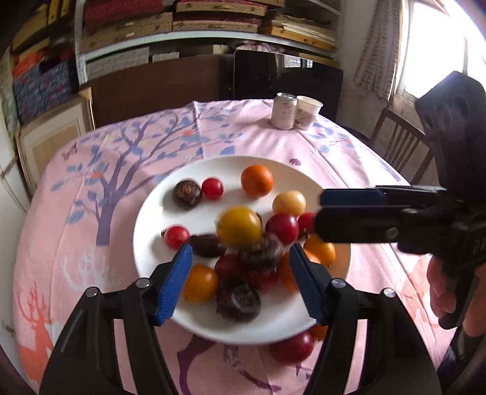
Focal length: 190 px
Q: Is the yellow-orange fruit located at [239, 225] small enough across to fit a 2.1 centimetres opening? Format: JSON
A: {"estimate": false}
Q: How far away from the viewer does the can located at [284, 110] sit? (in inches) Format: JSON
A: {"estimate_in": 16.7}
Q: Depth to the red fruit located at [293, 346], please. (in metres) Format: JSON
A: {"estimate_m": 0.118}
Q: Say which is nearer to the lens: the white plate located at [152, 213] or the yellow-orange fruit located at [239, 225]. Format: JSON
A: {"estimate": "yellow-orange fruit"}
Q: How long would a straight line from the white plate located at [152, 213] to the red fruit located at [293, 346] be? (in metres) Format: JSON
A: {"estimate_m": 0.211}
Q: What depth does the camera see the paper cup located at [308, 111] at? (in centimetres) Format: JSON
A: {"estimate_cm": 43.2}
